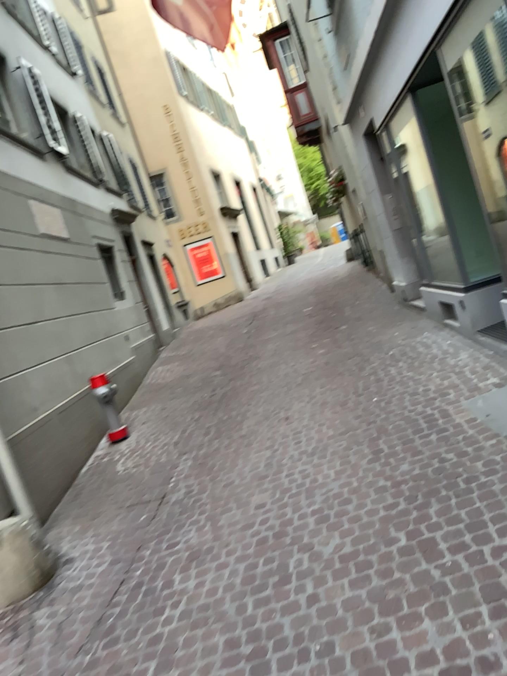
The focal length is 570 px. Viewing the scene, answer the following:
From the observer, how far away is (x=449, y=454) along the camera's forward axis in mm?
3270

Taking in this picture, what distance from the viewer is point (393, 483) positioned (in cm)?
319

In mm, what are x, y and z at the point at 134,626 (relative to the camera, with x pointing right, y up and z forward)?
(-612, -1481, 2895)

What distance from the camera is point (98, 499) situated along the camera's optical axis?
15.5 ft

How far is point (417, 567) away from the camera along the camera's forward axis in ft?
7.91

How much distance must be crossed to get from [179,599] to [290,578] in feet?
2.11

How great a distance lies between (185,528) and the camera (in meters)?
3.72

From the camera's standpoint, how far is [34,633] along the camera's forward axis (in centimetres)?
313

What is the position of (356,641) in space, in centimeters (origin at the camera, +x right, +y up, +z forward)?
(39, -117, 216)

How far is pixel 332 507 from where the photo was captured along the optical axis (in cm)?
322

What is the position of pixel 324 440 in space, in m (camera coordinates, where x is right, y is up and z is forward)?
(0.53, -0.79, 4.27)

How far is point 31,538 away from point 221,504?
1.25 meters

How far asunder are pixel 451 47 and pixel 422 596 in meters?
3.44

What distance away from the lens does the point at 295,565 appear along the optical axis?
281 cm

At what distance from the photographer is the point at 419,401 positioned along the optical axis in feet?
14.1
